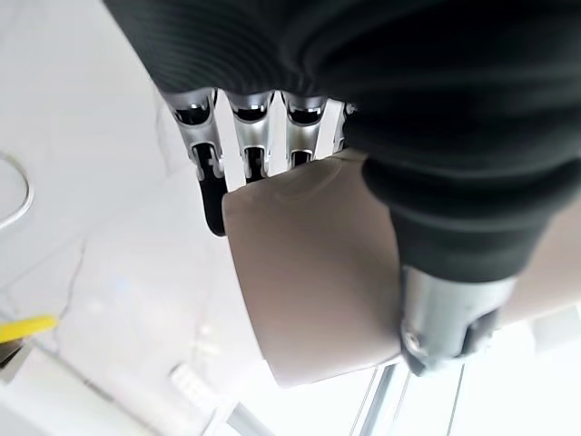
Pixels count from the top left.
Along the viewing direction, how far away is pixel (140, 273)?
~62.9 centimeters
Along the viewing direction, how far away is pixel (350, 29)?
~4.6 centimeters
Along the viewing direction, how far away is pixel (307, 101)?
~11.6 centimeters
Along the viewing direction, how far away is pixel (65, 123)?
~48.6 centimeters
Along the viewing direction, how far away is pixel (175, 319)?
~68.1 centimeters
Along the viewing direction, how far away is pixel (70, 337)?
~48.0 centimeters
